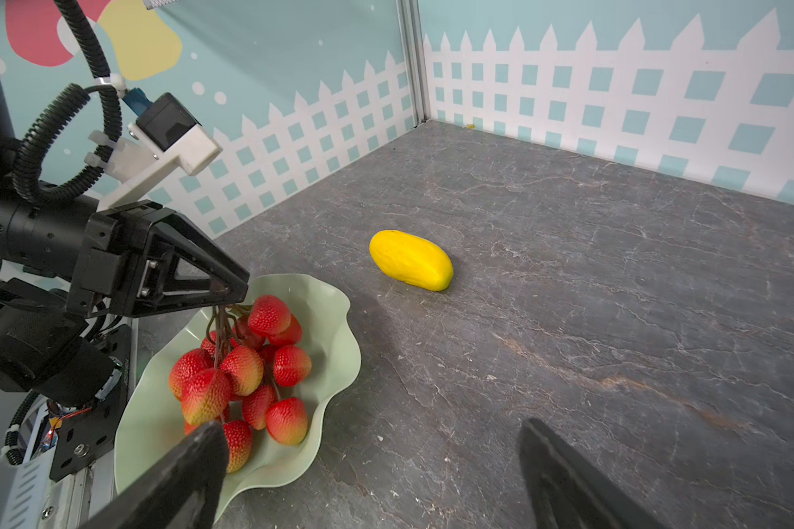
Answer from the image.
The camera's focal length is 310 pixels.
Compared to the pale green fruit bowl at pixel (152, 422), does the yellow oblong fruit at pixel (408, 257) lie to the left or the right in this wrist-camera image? right
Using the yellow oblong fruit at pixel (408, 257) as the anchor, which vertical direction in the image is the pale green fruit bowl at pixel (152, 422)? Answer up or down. down
